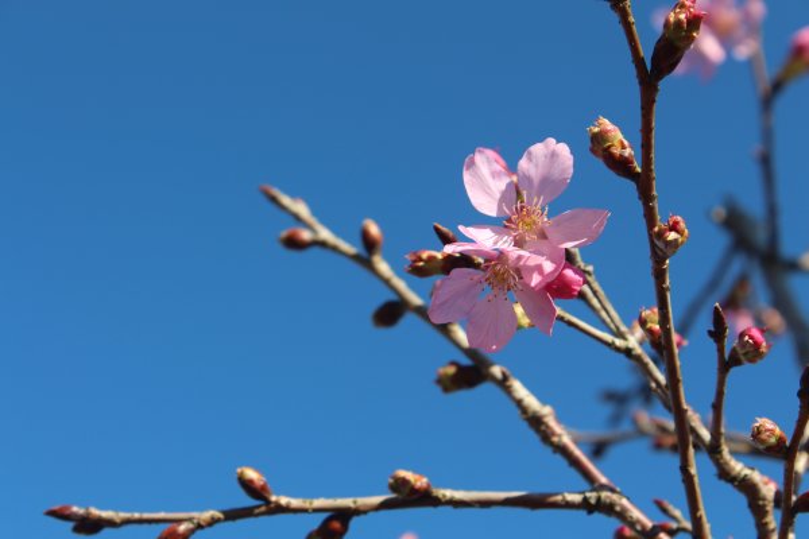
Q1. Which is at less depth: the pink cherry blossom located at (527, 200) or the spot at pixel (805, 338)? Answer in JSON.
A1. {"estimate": "pink cherry blossom located at (527, 200)"}

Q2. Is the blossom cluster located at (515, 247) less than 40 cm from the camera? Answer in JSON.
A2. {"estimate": true}

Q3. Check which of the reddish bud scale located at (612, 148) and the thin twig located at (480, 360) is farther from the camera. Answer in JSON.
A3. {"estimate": "thin twig"}

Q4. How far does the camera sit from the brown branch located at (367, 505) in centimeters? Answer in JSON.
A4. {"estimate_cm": 28.4}

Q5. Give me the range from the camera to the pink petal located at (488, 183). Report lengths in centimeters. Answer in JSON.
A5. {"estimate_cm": 27.2}

